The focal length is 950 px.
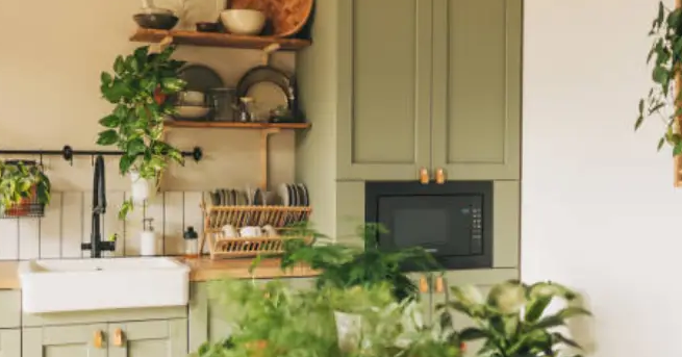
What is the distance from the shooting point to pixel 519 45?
13.6 ft

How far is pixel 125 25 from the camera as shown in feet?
13.6

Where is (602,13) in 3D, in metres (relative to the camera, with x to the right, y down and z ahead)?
(0.96, -0.61, 3.48)

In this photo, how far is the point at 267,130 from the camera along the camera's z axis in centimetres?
421

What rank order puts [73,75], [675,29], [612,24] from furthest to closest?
1. [73,75]
2. [612,24]
3. [675,29]

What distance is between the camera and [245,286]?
163 centimetres

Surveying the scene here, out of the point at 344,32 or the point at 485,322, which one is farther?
the point at 344,32

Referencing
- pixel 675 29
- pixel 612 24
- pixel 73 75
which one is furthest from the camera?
pixel 73 75

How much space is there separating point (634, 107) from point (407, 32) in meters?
1.07

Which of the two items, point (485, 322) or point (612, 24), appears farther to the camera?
point (612, 24)

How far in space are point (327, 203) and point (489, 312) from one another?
212 cm

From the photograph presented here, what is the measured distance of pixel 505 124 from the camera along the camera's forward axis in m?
4.14

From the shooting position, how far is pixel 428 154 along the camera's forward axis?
13.2 ft

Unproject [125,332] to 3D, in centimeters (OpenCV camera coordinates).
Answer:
(-80, 58, 355)

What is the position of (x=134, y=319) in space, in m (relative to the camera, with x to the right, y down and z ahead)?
(-0.77, 0.53, 3.57)

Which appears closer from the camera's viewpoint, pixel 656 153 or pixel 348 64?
pixel 656 153

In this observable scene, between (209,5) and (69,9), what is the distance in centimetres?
60

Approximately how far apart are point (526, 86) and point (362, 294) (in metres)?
2.69

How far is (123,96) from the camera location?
3812mm

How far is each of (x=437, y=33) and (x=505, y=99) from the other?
0.42 metres

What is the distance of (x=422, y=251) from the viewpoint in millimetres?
1965

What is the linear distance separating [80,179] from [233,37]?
0.89 metres

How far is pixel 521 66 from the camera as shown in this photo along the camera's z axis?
4.16 metres
